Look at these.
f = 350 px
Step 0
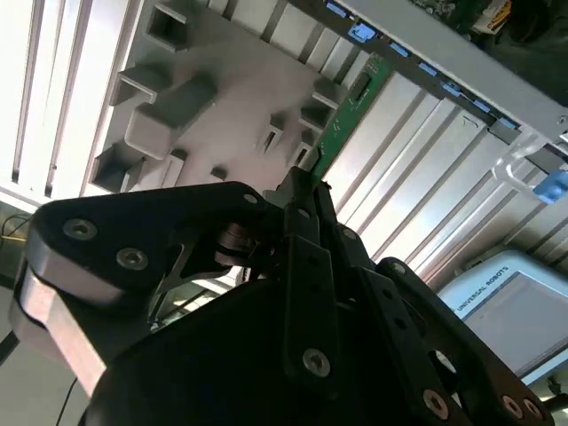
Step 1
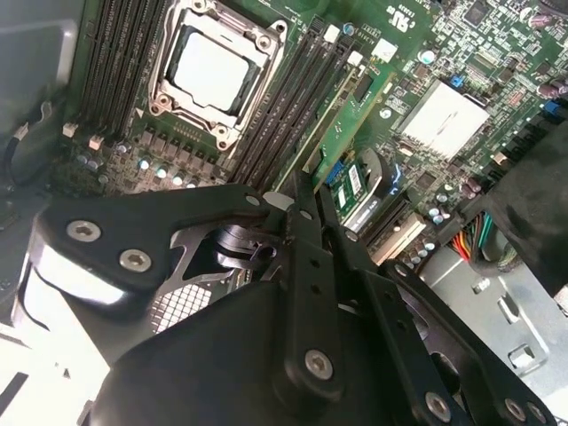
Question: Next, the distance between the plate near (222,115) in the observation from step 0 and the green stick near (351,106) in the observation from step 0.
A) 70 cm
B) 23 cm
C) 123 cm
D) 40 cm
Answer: B)

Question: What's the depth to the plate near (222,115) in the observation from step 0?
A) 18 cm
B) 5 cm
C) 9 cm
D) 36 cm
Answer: D)

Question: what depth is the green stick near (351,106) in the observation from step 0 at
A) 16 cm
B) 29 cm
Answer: A)

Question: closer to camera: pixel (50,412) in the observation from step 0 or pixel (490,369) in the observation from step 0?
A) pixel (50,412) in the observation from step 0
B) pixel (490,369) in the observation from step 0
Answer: B)

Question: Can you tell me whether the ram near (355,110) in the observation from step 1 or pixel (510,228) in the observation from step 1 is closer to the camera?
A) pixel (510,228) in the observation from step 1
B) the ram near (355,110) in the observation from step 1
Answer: B)

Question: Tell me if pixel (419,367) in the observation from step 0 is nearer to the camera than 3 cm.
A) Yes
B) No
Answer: B)

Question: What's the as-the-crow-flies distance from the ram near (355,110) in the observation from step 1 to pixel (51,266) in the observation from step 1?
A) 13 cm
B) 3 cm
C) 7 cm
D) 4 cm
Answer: A)

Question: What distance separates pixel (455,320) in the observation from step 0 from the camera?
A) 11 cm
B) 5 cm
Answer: A)

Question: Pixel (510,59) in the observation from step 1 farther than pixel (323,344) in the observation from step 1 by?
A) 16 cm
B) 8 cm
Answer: A)

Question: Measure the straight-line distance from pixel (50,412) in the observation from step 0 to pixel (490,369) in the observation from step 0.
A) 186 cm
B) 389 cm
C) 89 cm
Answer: A)

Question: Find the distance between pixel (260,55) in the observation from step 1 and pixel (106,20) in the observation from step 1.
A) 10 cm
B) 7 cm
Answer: A)

